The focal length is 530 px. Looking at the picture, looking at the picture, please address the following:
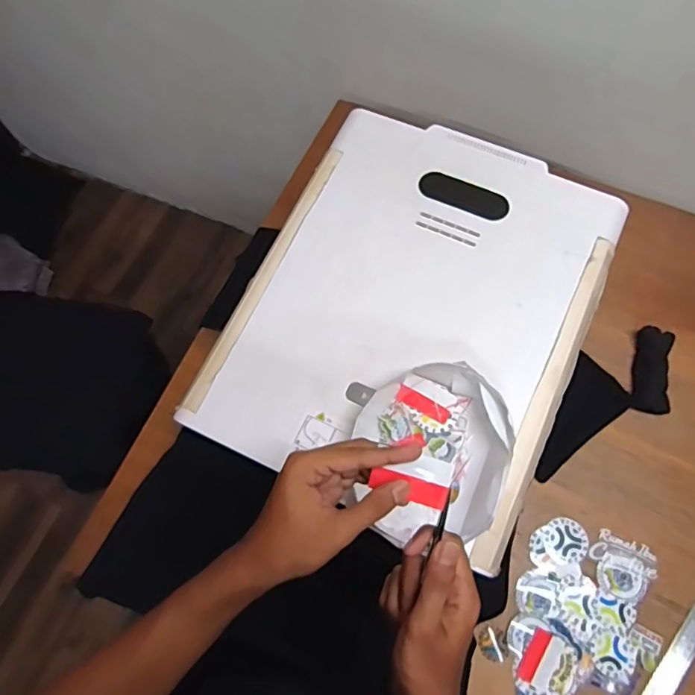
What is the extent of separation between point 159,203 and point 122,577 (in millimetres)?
1567

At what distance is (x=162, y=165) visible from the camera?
1856 millimetres

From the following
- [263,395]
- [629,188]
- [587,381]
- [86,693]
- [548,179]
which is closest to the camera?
[86,693]

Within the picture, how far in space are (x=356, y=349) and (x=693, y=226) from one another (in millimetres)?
681

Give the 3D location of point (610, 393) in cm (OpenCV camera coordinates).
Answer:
(38.7, 6.7, 77.2)

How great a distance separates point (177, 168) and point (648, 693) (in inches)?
74.04

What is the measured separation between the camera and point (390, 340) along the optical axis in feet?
2.08

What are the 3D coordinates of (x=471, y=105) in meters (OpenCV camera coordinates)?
(0.256, -0.499, 1.083)

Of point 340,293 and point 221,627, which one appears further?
point 340,293

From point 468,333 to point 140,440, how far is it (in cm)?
49.6

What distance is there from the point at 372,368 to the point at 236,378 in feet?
0.54

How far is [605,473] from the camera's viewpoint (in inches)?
29.58

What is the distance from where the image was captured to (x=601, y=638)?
2.186 feet

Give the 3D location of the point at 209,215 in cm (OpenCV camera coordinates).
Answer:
(-50.6, -48.7, 193.2)

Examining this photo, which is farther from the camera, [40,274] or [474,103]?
[40,274]

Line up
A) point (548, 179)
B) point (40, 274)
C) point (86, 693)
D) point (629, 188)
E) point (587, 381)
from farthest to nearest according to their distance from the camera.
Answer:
point (40, 274) > point (629, 188) > point (587, 381) > point (548, 179) > point (86, 693)

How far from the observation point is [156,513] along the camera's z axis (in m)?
0.70

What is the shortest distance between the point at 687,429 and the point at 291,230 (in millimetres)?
630

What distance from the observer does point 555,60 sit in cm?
97.8

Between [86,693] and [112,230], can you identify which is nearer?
[86,693]

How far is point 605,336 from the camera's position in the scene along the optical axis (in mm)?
814

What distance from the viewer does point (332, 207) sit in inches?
27.52

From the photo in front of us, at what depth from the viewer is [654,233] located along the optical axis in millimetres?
893
